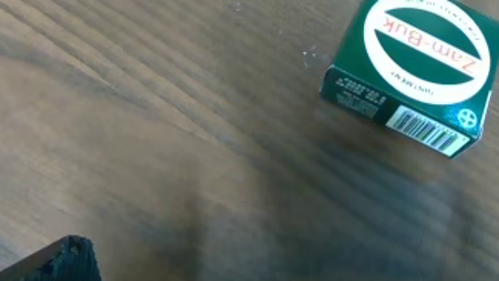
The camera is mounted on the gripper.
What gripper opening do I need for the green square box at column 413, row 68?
6.3 cm
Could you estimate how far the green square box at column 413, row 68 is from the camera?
20.0 cm
